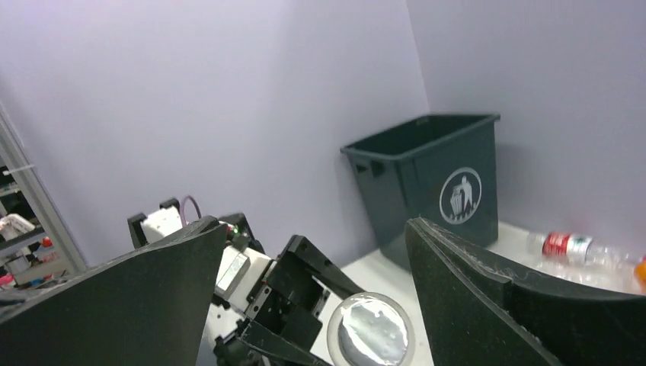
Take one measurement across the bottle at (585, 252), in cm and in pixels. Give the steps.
Actual size ≈ 6.3 cm
Edges: (583, 264), (588, 236)
Apparent size = √((588 - 583)² + (264 - 236)²) = 28 px
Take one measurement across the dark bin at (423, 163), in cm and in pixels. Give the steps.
Actual size ≈ 33.4 cm
Edges: (366, 209), (495, 168)
Apparent size = √((495 - 366)² + (209 - 168)²) = 135 px
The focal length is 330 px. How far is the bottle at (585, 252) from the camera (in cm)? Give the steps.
Depth = focal length × actual size / apparent size = 330 × 6.3 / 28 = 74.2 cm
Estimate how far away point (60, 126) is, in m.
0.676
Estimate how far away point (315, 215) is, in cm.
95.3
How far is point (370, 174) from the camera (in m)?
0.803
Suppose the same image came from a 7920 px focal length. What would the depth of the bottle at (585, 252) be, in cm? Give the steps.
Depth = focal length × actual size / apparent size = 7920 × 6.3 / 28 = 1782.0 cm
